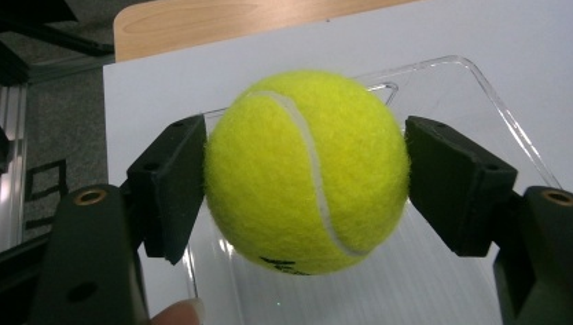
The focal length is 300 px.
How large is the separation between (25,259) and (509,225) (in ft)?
0.359

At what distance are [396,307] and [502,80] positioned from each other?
20.2 centimetres

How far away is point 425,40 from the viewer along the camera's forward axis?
26.2 centimetres

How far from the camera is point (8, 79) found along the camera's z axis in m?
1.058

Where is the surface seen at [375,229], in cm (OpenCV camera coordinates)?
(2.2, 1.6, 7.4)

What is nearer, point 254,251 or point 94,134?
point 254,251

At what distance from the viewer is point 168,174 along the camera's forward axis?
7.1cm

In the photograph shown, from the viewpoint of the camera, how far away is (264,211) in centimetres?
6.7

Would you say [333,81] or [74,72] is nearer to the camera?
[333,81]

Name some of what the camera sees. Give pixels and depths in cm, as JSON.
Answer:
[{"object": "tray", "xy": [477, 87], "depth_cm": 24.1}, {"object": "tennis ball", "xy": [307, 171], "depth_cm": 6.4}]

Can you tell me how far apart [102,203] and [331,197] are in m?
0.052

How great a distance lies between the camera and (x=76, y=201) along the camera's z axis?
69 mm

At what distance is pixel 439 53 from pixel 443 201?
8.75 inches

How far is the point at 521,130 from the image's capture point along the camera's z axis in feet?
0.735

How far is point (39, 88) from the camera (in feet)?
3.635

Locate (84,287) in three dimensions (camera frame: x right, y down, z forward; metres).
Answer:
(-0.034, 0.021, 0.050)

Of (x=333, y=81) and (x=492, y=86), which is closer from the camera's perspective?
(x=333, y=81)

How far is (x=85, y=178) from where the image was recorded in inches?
37.65
